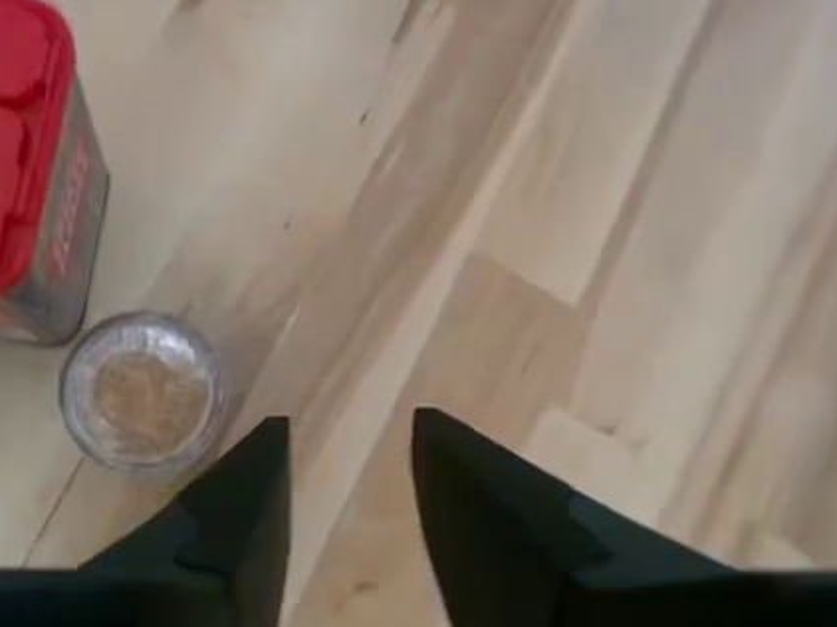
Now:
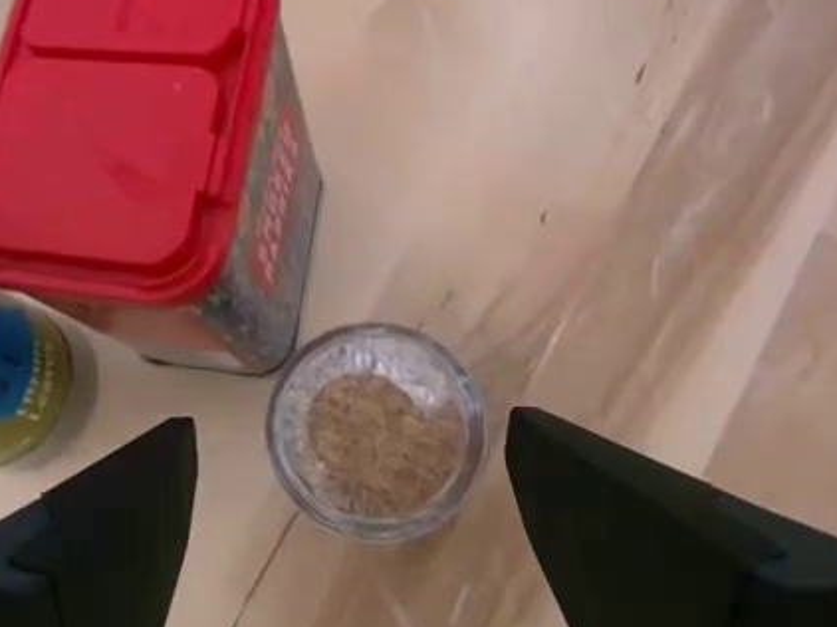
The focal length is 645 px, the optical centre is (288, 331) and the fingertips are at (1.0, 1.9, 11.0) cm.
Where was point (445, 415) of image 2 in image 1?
[195, 382]
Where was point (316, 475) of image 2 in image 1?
[99, 428]
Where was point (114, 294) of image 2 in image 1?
out of view
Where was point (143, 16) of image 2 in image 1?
out of view
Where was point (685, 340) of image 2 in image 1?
[381, 324]
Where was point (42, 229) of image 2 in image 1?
out of view
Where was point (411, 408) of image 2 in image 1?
[171, 377]
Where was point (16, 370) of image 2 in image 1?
out of view
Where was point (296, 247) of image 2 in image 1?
[85, 239]
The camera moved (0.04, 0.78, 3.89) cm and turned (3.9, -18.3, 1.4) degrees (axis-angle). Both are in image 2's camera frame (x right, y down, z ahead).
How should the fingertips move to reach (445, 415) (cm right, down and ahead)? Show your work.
In image 1: (195, 382)
Lens distortion: small
Without the rotation = (195, 382) rotated by (-3.9, 18.3, -1.4) degrees = (405, 427)
Shift in x = 405 - 445 = -40 px
Pixels from centre = 405 - 288 = 117 px
Depth = (focal length × move right - pixels from centre × move ahead) / shift = (645 × 0.04 - 117 × 3.89) / (-40) = (25.8 - 455.13) / (-40) = -429.33 / (-40) = 10.7 cm
Right of the camera = (x - centre x) × depth / focal length = (445 - 288) × 10.7 / 645 = 2.6 cm
Down from the camera = (y - centre y) × depth / focal length = (415 - 331) × 10.7 / 645 = 1.4 cm
Offset = (right, down, depth) - fingertips = (2.6, 1.4, 10.7) - (1.0, 1.9, 11.0) = (1.6, -0.5, -0.3) cm
Between the fingers? yes
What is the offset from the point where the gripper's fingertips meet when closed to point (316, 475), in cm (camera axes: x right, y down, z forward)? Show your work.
In image 1: (99, 428)
Lens distortion: small
Without the rotation = (99, 428) rotated by (-3.9, 18.3, -1.4) degrees = (312, 471)
Shift in x = 312 - 316 = -4 px, too small to triangulate
Depth ≈ 10.7 cm
Right of the camera = (x - centre x) × depth / focal length = (316 - 288) × 10.7 / 645 = 0.5 cm
Down from the camera = (y - centre y) × depth / focal length = (475 - 331) × 10.7 / 645 = 2.4 cm
Offset = (right, down, depth) - fingertips = (0.5, 2.4, 10.7) - (1.0, 1.9, 11.0) = (-0.5, 0.5, -0.3) cm
Between the fingers? yes
